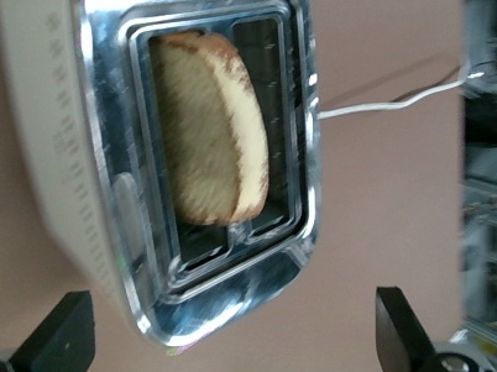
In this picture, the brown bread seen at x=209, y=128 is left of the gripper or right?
Left

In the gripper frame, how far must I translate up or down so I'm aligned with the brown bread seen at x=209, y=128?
Up by 4.7 centimetres

